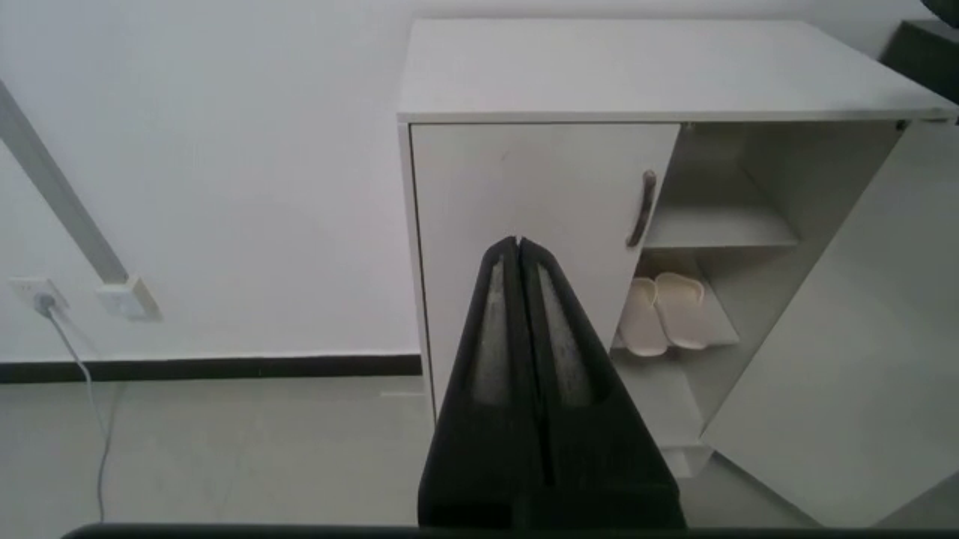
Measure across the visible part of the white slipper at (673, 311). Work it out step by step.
Physical size ≈ 7.4 cm
Edge pixels: (657, 314), (704, 308)
Size in the image = sqrt((704 - 657)^2 + (314 - 308)^2) = 47 px
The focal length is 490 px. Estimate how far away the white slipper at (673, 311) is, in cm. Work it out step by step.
Depth = focal length * physical size / size in the image = 490 * 7.4 / 47 = 77.1 cm
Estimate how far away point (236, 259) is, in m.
0.80
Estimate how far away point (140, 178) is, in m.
0.70
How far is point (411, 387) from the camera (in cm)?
100.5
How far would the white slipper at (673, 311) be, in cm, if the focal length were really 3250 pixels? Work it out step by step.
Depth = focal length * physical size / size in the image = 3250 * 7.4 / 47 = 511.7 cm
